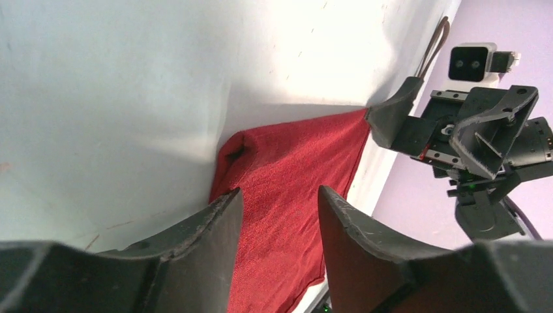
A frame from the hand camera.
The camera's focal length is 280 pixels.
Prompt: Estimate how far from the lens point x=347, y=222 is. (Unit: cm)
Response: 9.2

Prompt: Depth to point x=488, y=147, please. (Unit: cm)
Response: 26.6

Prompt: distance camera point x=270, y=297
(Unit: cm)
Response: 26.9

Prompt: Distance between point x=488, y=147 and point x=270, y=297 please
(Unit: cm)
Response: 25.4

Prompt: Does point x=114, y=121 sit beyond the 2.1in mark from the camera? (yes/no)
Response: Yes.

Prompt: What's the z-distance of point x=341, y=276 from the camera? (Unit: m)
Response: 0.090

